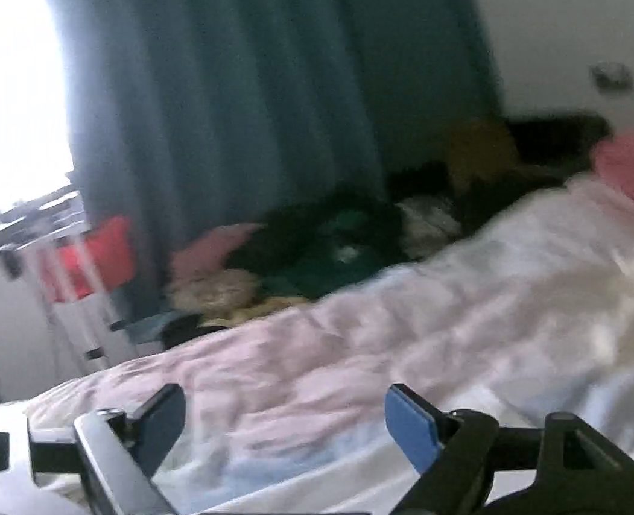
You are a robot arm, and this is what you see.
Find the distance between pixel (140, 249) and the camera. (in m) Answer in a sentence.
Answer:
The camera is 1.5 m from pixel (140, 249).
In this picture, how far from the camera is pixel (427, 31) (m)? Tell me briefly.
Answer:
About 1.6 m from the camera.
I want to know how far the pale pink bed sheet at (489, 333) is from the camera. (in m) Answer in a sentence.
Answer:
It's roughly 0.5 m from the lens.
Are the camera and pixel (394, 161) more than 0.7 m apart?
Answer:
yes
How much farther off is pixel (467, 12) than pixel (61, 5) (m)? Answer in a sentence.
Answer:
The gap is 0.4 m.
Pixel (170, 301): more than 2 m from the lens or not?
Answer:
no
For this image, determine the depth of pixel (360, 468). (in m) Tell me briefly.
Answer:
Approximately 0.3 m.
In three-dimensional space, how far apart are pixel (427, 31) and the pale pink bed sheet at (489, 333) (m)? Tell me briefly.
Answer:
Just about 1.5 m.
